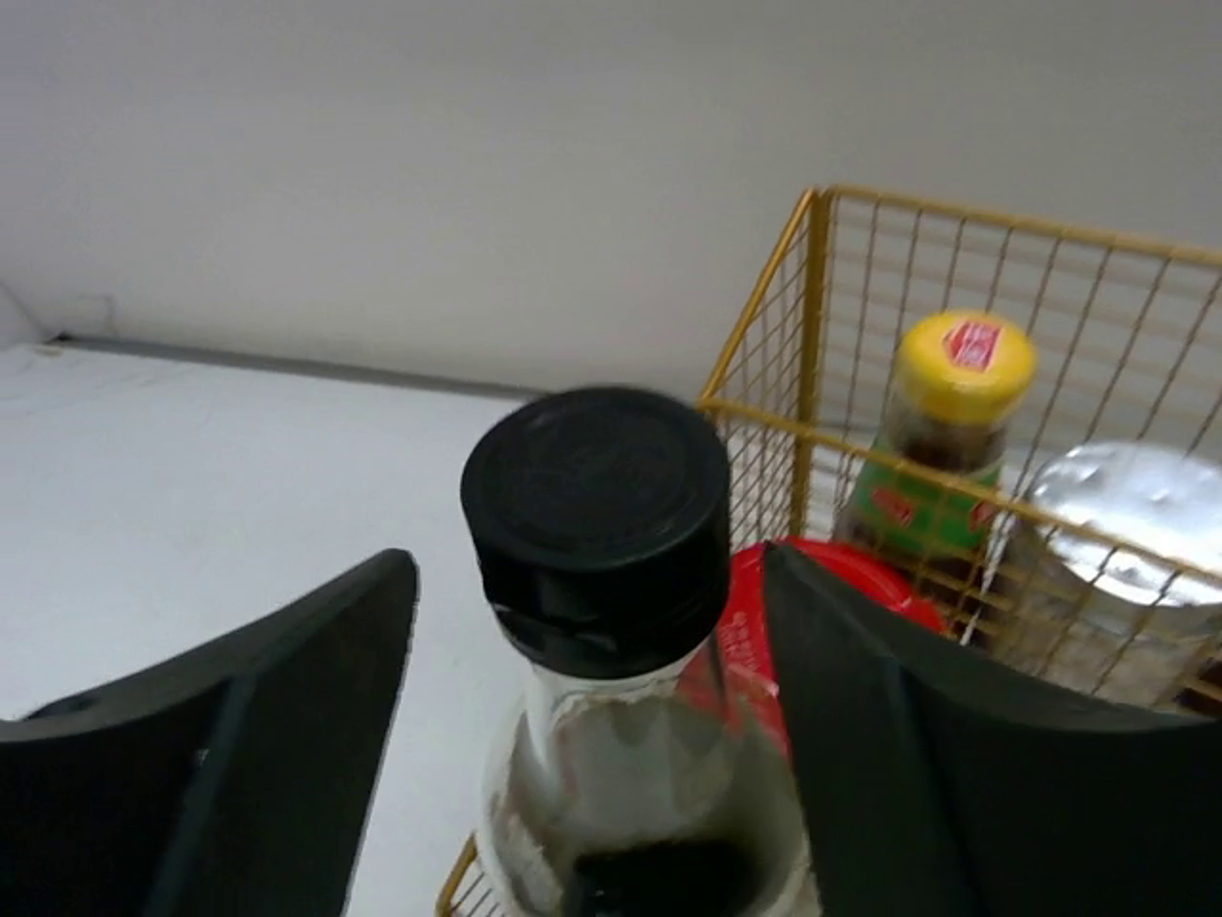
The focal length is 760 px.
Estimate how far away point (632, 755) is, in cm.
10.8
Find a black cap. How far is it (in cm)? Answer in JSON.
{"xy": [596, 491], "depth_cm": 8.0}
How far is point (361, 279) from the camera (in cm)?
56.6
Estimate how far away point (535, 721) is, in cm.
11.1
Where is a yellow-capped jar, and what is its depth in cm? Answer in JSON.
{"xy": [965, 363], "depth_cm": 18.3}
